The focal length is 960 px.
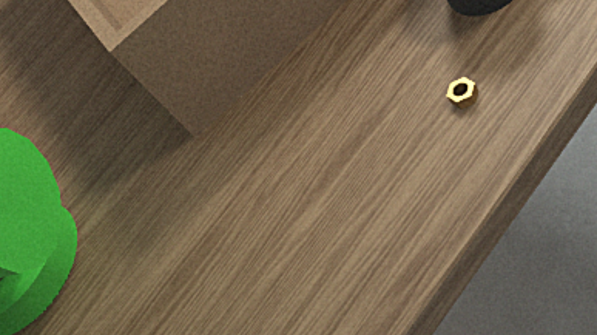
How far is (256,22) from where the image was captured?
0.783 meters

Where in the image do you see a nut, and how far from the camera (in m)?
(466,98), 0.682 m

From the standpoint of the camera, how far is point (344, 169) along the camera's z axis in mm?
715

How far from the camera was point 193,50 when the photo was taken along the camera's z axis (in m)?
0.767

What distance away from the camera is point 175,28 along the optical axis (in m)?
0.748

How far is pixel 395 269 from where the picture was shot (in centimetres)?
64.6

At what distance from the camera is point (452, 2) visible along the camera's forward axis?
73.4 cm
